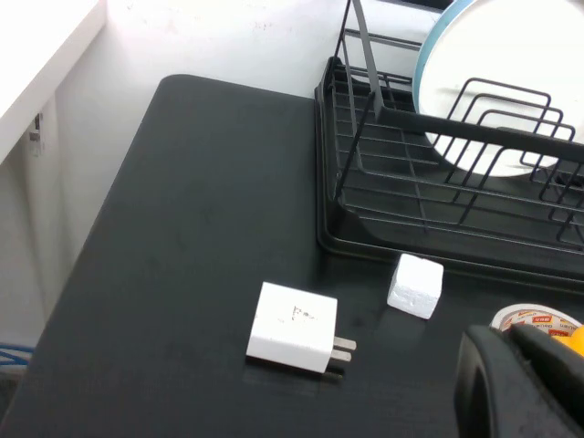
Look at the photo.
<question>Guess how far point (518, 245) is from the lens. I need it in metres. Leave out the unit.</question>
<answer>0.502</answer>
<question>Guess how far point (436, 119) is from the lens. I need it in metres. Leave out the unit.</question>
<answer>0.397</answer>
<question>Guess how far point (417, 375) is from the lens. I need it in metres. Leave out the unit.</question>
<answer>0.385</answer>
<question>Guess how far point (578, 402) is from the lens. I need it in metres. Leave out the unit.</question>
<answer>0.085</answer>
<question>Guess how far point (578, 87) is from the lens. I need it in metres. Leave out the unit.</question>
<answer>0.535</answer>
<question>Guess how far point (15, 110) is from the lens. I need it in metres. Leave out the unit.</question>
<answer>0.507</answer>
